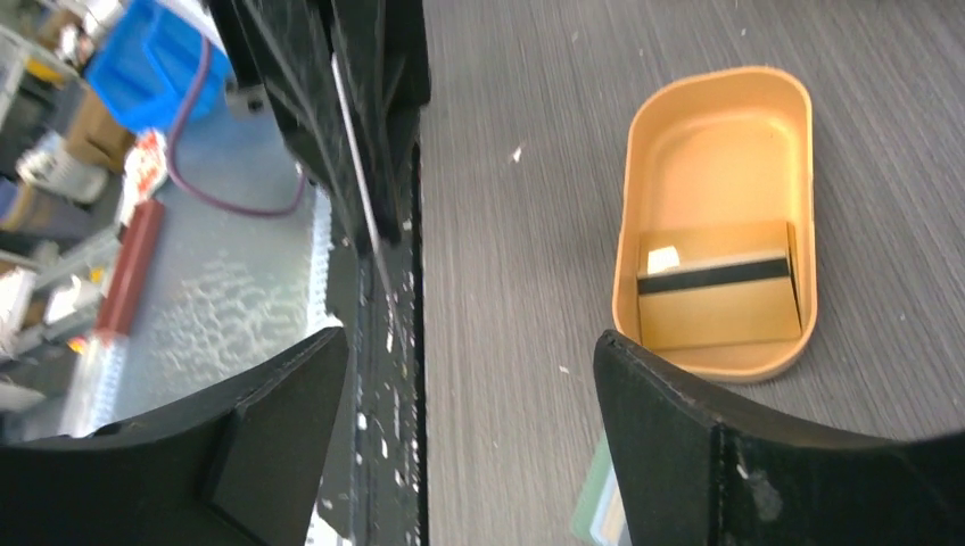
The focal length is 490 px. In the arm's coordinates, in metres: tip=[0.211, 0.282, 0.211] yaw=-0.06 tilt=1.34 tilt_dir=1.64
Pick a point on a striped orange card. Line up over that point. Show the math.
Striped orange card: at (715, 302)
Going straight down, the gripper lands at: (618, 424)
Error right in the picture ~ 0.070 m
Error up in the picture ~ 0.066 m
Picture right, in the arm's axes = (cos(yaw), sin(yaw)) = (cos(-0.06), sin(-0.06)) = (0.998, -0.060)
Picture up, in the arm's axes = (-sin(yaw), cos(yaw)) = (0.060, 0.998)
Move = error right * picture right + error up * picture up = 0.070 * (0.998, -0.060) + 0.066 * (0.060, 0.998) = (0.074, 0.062) m
New position = tip + move = (0.211, 0.282) + (0.074, 0.062) = (0.285, 0.344) m
Distance to move = sqrt(0.074**2 + 0.062**2) = 0.097 m
Lined up to begin with (within 0.02 m)? 0.097 >= 0.02, so no
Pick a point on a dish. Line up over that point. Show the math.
Dish: at (717, 148)
Going straight down, the gripper lands at: (618, 424)
Error right in the picture ~ 0.092 m
Error up in the picture ~ 0.172 m
Picture right, in the arm's axes = (cos(yaw), sin(yaw)) = (cos(-0.06), sin(-0.06)) = (0.998, -0.060)
Picture up, in the arm's axes = (-sin(yaw), cos(yaw)) = (0.060, 0.998)
Move = error right * picture right + error up * picture up = 0.092 * (0.998, -0.060) + 0.172 * (0.060, 0.998) = (0.102, 0.166) m
New position = tip + move = (0.211, 0.282) + (0.102, 0.166) = (0.313, 0.448) m
Distance to move = sqrt(0.102**2 + 0.166**2) = 0.195 m
Lined up to begin with (within 0.02 m)? 0.195 >= 0.02, so no
